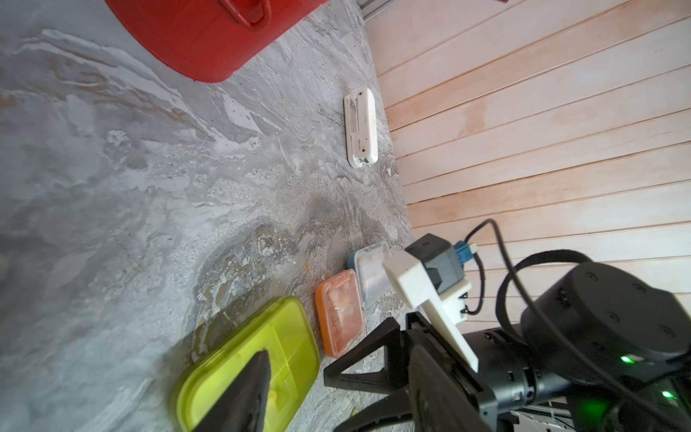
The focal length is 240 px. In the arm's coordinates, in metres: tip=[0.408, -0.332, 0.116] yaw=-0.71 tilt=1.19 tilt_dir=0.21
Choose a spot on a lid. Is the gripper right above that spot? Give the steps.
Lid: pixel (339, 309)
Going straight down, the gripper lands at: (208, 346)
Offset right in the image ~ 0.125 m
Offset up in the image ~ 0.022 m
Image right, in the arm's axes = (cos(yaw), sin(yaw)) = (cos(-0.71), sin(-0.71)) = (0.758, -0.652)
Image up, in the arm's axes = (-sin(yaw), cos(yaw)) = (0.652, 0.758)
Move = offset right * image right + offset up * image up = 0.125 * (0.758, -0.652) + 0.022 * (0.652, 0.758) = (0.109, -0.065) m
Goal = tip + move = (0.408, -0.332) + (0.109, -0.065) = (0.517, -0.397) m
Distance to move = sqrt(0.109**2 + (-0.065)**2) = 0.127 m
Lined up (within 0.02 m)? 0.127 >= 0.02, so no
